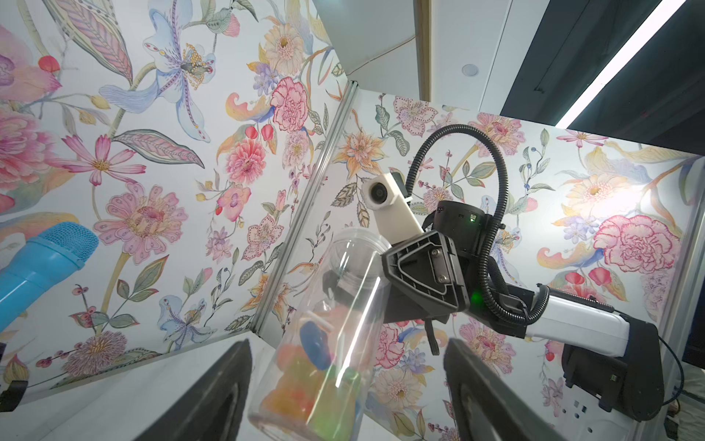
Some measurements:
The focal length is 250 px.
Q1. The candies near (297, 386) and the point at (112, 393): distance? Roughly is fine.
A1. 56 centimetres or so.

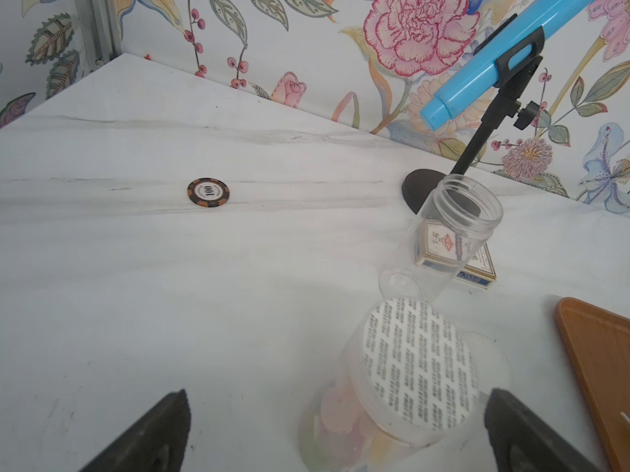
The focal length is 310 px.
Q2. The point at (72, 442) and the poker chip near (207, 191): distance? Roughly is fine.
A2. 21 centimetres or so.

